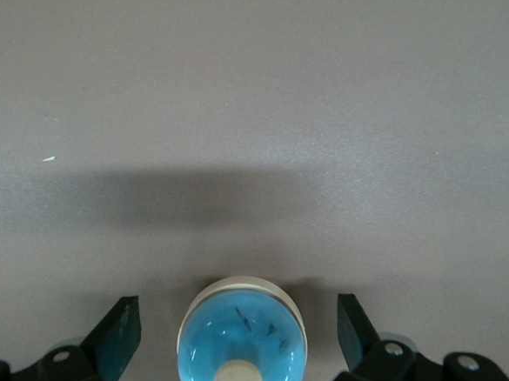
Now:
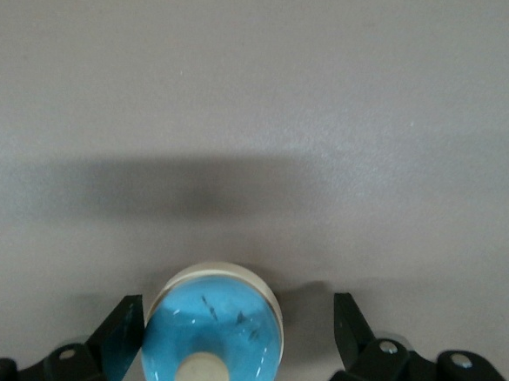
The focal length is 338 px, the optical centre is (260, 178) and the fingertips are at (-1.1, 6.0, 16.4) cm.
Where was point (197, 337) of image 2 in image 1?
[232, 346]
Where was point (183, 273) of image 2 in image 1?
[214, 286]
